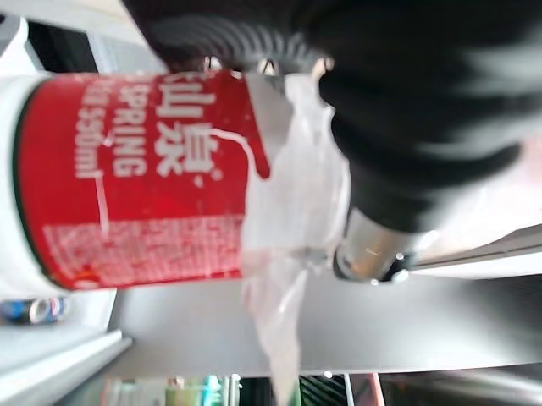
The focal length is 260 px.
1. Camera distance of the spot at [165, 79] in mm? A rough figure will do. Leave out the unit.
80
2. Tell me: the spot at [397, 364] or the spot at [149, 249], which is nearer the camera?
spot at [149, 249]
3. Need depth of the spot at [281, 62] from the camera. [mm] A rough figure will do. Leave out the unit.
79
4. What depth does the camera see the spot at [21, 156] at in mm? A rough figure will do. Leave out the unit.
68
